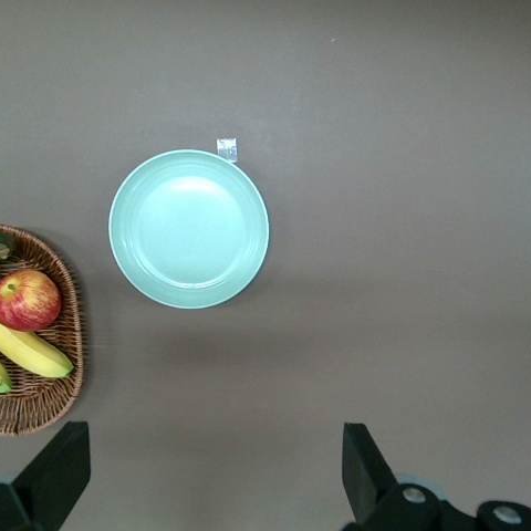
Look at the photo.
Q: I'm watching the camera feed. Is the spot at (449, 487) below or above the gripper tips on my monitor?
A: Below
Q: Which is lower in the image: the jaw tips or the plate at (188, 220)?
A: The jaw tips
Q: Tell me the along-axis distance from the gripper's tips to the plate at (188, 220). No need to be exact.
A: 397 mm
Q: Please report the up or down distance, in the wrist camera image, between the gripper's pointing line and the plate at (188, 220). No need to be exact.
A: Up 91 mm
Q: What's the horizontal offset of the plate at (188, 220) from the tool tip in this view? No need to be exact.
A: Left 62 mm
